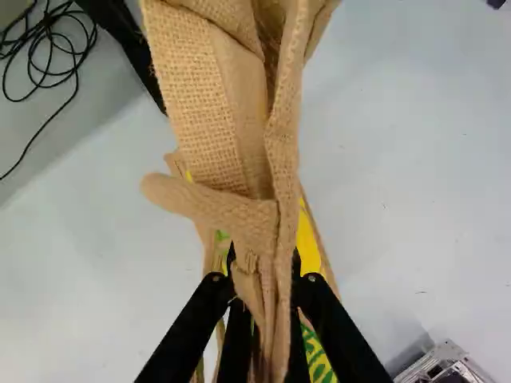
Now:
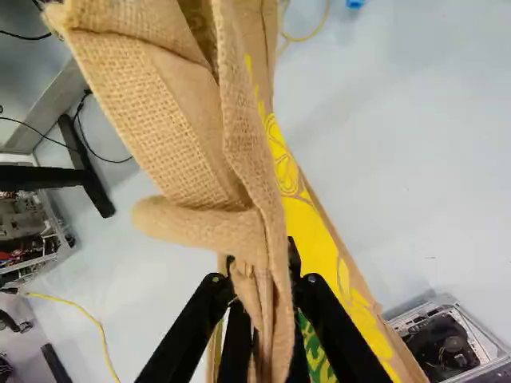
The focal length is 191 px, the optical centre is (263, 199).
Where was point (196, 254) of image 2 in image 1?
[100, 322]
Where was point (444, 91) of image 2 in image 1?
[411, 85]
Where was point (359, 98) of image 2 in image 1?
[315, 93]
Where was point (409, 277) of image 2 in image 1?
[399, 321]
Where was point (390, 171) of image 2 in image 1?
[360, 184]
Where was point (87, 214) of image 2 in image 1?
out of view
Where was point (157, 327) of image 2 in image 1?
out of view
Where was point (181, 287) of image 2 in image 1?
[82, 373]
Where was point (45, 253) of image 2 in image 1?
out of view
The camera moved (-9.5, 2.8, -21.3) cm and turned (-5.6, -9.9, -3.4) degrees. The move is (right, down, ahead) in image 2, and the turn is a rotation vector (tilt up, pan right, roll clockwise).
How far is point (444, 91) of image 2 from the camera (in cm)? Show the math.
In image 1: (411, 85)
Lens distortion: too large to triangulate
Estimated depth ≈ 61.9 cm
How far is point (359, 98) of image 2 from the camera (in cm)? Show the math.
In image 1: (315, 93)
Lens distortion: small
Corrected for the turn = (315, 93) rotated by (5.6, 9.9, 3.4) degrees = (365, 63)
Parallax in y = 63 - 98 = -35 px
Pixels from centre = 63 - 199 = -136 px
Depth = (focal length · move down - pixels from centre · move ahead) / parallax = (191 · 2.8 - (-136) · (-21.3)) / (-35) = (534.8 - 2896.8) / (-35) = -2362 / (-35) = 67.5 cm
